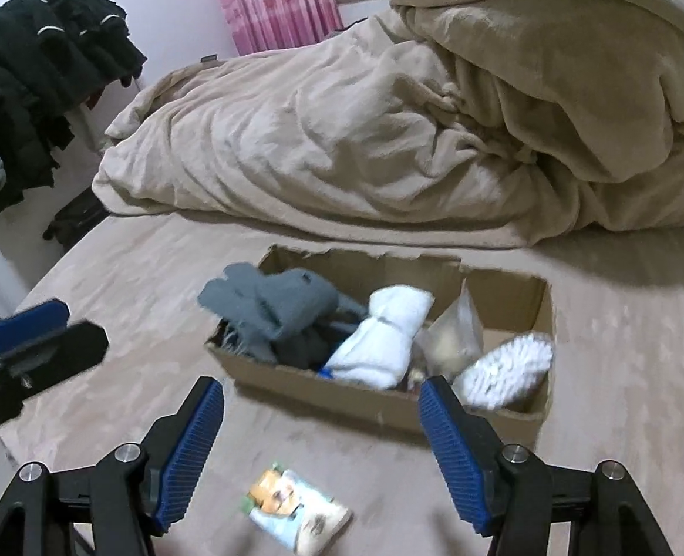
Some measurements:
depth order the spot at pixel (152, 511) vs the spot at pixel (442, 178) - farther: spot at pixel (442, 178)
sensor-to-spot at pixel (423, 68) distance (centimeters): 35.7
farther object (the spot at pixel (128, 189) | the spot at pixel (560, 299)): spot at pixel (128, 189)
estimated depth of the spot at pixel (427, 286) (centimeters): 30.4
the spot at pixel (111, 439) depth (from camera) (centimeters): 28.3
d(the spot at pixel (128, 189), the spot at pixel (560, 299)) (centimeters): 78.0
